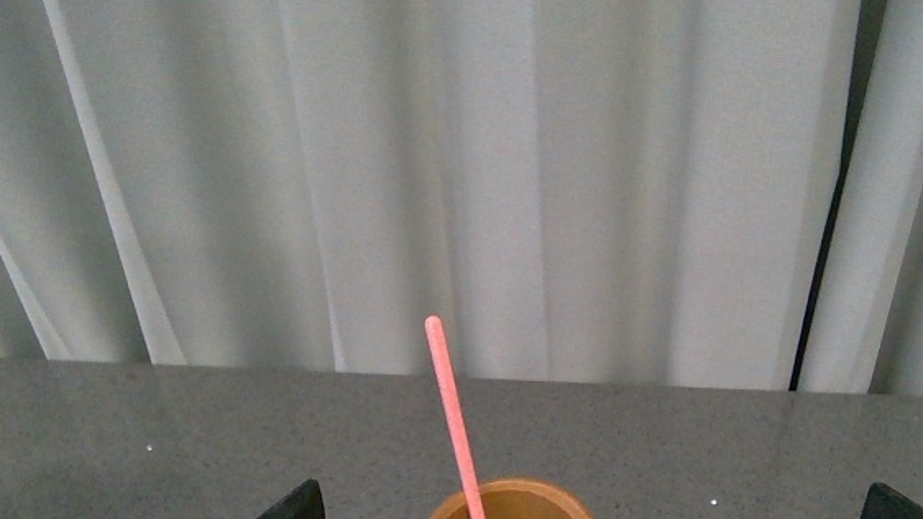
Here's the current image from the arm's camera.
* **Euclidean distance to the pink chopstick from fingertips (centimeters):** 21.3
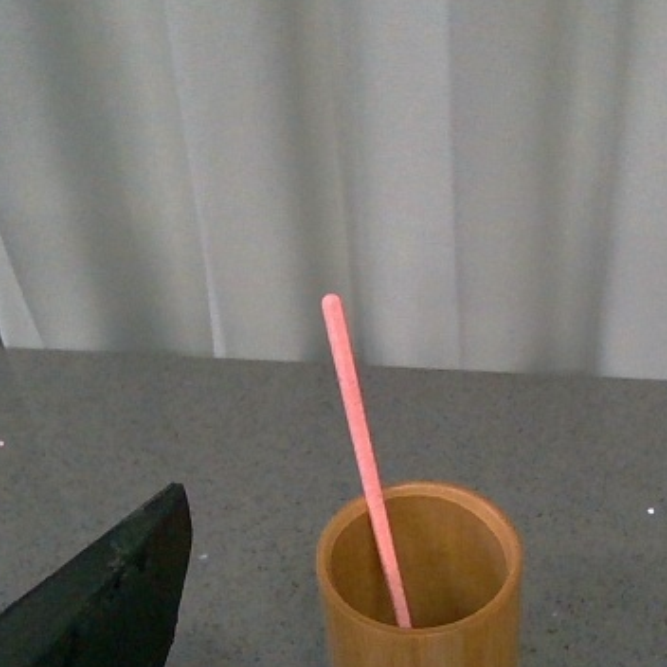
* **Euclidean distance to the pink chopstick from fingertips (centimeters):** 20.3
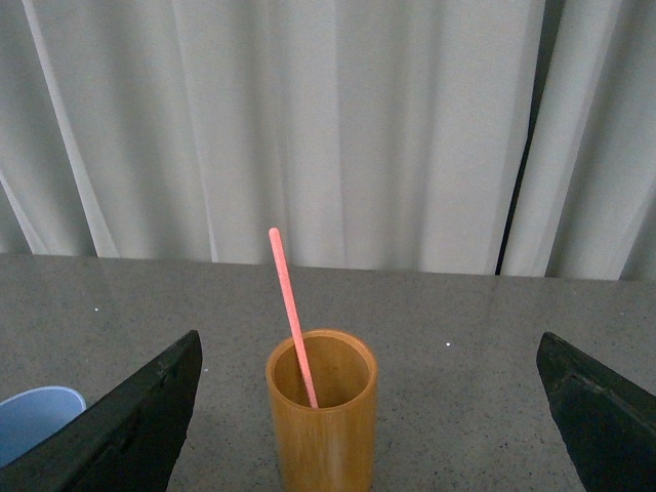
* **Euclidean distance to the pink chopstick from fingertips (centimeters):** 21.1
